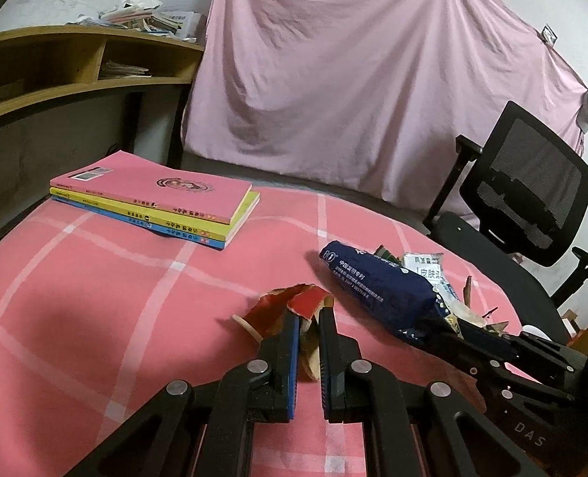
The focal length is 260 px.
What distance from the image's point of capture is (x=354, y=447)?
0.100 metres

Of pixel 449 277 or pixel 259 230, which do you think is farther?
pixel 449 277

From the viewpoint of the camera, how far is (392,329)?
0.551 feet

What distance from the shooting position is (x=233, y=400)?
6.0cm

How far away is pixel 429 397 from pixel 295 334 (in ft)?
0.185

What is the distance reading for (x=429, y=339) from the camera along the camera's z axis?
14.7cm

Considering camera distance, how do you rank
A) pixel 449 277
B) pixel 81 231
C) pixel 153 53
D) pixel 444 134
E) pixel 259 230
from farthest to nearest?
pixel 444 134 > pixel 153 53 > pixel 449 277 > pixel 259 230 > pixel 81 231

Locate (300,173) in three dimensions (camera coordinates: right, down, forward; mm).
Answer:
(25, -263, 1030)

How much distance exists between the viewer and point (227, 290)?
0.164 metres

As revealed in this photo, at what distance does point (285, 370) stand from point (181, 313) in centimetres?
8.7

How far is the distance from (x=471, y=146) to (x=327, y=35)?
26.00 inches

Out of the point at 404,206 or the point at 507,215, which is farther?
the point at 404,206

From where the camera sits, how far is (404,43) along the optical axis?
2.313 feet

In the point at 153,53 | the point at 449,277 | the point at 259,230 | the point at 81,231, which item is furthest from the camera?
the point at 153,53

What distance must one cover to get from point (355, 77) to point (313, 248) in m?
0.859

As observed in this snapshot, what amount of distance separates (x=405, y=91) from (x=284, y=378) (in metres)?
1.015

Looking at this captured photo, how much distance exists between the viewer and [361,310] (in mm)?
188

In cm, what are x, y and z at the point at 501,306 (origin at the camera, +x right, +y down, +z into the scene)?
(28.0, 8.9, 26.1)

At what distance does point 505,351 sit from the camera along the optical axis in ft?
0.396

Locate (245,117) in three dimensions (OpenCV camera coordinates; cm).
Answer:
(-19.0, -46.5, 90.8)

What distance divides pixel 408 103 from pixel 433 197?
16.07 inches

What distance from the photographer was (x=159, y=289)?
0.468 feet

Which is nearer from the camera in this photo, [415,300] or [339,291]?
[415,300]
